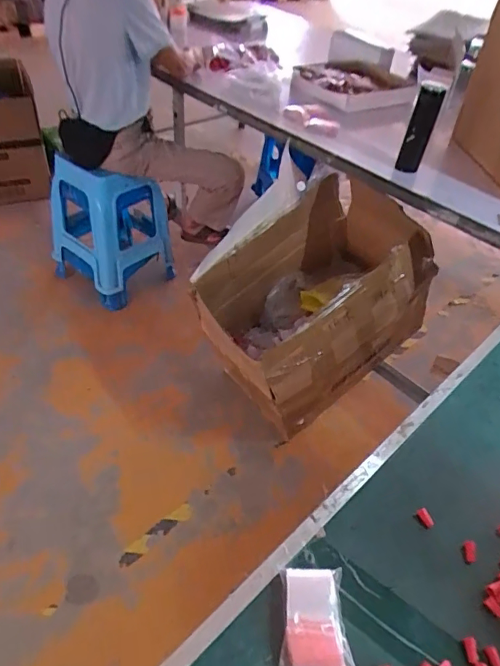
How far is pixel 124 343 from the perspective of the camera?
1.892 metres

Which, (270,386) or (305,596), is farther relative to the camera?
(270,386)

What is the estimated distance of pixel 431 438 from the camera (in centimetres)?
72.4

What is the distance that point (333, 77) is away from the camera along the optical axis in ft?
6.287

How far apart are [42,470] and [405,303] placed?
4.060 feet

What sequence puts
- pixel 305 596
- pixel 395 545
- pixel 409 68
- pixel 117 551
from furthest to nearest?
pixel 409 68 → pixel 117 551 → pixel 395 545 → pixel 305 596

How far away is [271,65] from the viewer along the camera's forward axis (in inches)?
83.65

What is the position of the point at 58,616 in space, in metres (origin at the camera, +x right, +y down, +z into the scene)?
(-0.460, 0.682, 1.170)

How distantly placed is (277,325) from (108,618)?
0.982m

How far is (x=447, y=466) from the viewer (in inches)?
27.09

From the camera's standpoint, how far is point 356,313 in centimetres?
131.6

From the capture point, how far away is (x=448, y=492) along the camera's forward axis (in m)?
0.657

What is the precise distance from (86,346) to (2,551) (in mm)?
773

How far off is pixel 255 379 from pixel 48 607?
2.462 ft

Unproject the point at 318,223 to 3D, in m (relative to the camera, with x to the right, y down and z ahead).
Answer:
(0.234, -0.378, 1.675)

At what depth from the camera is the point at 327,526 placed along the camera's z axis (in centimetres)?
61.2

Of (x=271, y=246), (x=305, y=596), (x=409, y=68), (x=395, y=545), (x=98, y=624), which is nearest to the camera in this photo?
(x=305, y=596)

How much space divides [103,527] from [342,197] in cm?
126.3

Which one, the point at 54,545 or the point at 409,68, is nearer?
the point at 54,545

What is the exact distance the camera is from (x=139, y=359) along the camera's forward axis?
1.863 m

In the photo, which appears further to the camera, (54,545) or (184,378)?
(184,378)

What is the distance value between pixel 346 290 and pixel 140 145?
919 mm

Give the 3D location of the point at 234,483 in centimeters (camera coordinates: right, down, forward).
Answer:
(-4.6, 46.0, 148.6)
